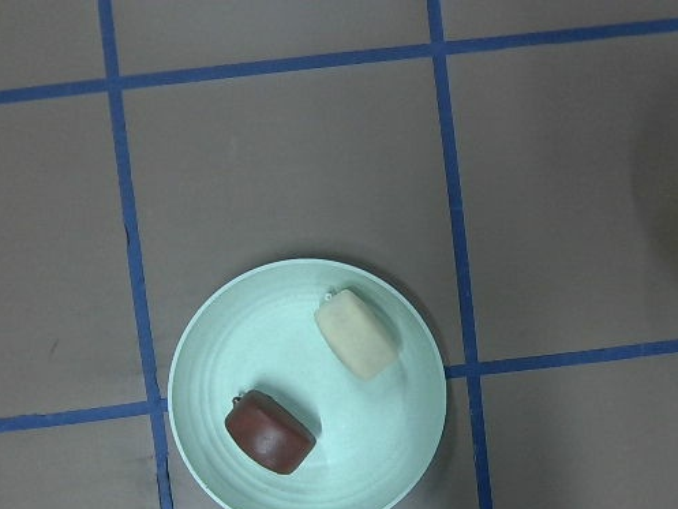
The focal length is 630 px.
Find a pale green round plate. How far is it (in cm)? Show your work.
Location: (254, 337)
Edges: (168, 397), (445, 397)
Apparent size = 445 - 168 = 277 px
True size: about 20.0 cm
Distance = focal length * true size / apparent size = 630 * 20.0 / 277 = 45.5 cm
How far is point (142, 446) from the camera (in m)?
0.482
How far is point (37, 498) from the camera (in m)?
0.483
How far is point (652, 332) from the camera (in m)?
0.483
